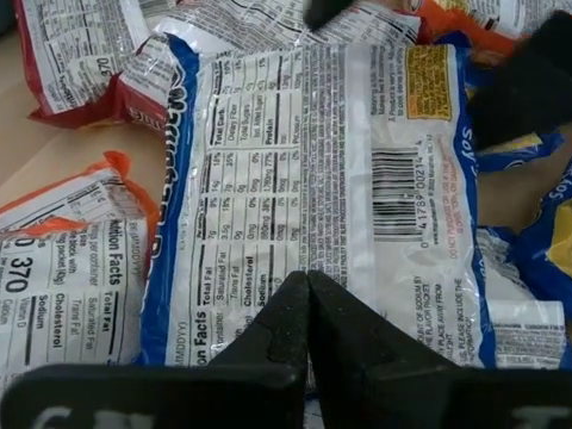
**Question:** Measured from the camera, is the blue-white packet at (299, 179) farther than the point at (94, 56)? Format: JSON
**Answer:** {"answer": false}

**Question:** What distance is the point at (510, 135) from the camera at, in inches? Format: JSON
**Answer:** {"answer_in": 6.3}

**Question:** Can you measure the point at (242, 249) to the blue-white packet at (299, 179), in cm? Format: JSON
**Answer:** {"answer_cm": 3.1}

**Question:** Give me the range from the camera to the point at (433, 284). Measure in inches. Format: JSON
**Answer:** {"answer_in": 4.8}

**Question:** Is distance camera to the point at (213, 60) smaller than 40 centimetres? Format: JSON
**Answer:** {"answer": true}

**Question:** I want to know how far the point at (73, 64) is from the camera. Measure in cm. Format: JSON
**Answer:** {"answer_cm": 19.4}

